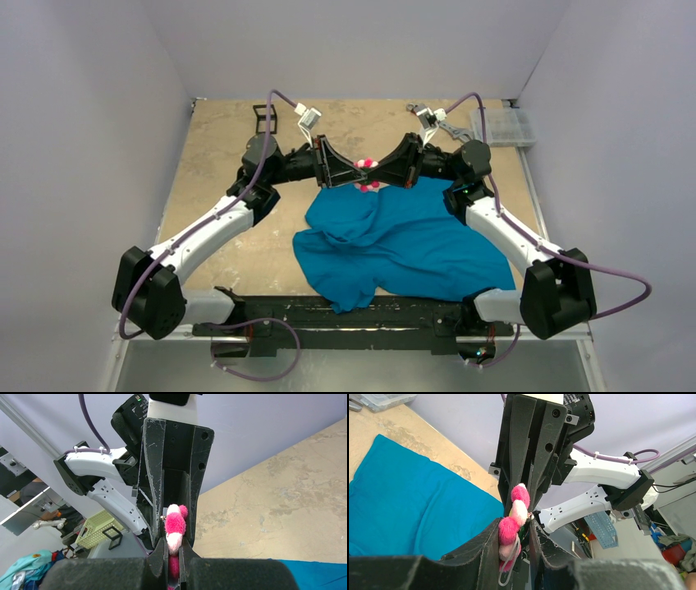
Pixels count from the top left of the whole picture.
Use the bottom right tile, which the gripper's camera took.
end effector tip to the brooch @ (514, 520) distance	1.0 in.
